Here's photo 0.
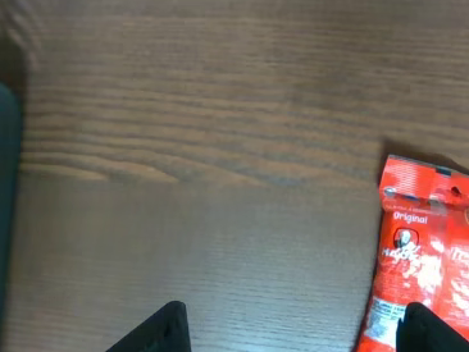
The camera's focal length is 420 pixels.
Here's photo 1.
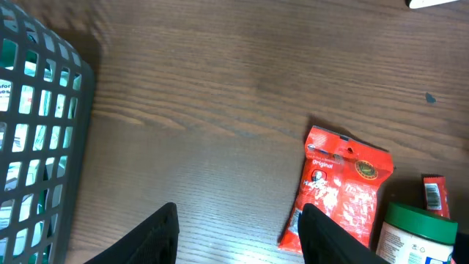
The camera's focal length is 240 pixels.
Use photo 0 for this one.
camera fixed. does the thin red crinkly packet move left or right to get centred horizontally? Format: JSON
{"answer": "left"}

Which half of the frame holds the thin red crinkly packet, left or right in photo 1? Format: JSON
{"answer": "right"}

